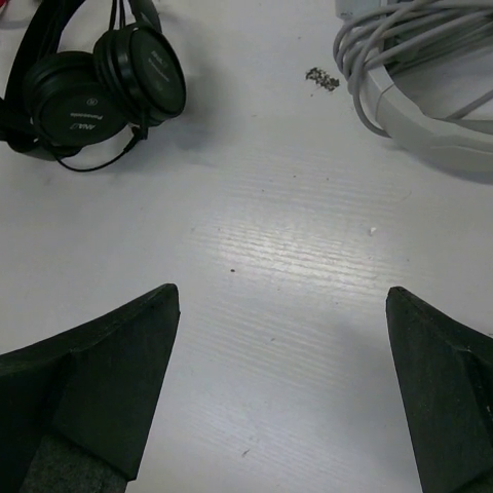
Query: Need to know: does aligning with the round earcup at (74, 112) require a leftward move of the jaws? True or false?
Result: true
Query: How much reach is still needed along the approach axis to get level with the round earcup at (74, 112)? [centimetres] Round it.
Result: 17cm
